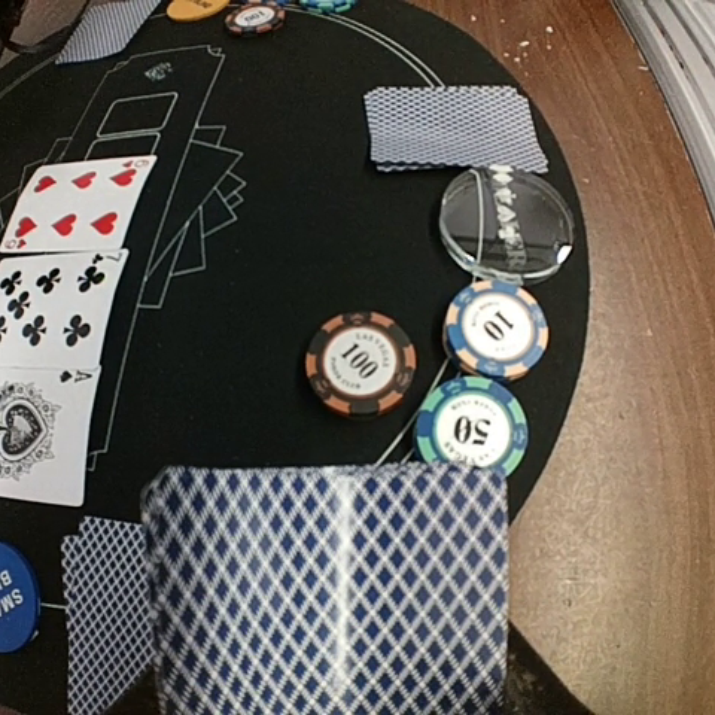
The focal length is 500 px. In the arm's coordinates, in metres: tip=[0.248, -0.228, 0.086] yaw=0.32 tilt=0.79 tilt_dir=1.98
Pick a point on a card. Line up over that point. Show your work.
Card: at (21, 420)
Going straight down, the gripper lands at: (349, 632)
Gap right in the picture ≈ -0.153 m
Gap up in the picture ≈ 0.063 m
Picture right, in the arm's axes = (cos(yaw), sin(yaw)) = (cos(0.32), sin(0.32)) = (0.949, 0.315)
Picture up, in the arm's axes = (-sin(yaw), cos(yaw)) = (-0.315, 0.949)
Move = gap right × picture right + gap up × picture up = -0.153 × (0.949, 0.315) + 0.063 × (-0.315, 0.949) = (-0.165, 0.012) m
Goal = tip + move = (0.248, -0.228) + (-0.165, 0.012) = (0.083, -0.216) m
Length of the move = √((-0.165)² + 0.012²) = 0.165 m
Lined up already (within 0.02 m)? 0.165 ≥ 0.02, so no
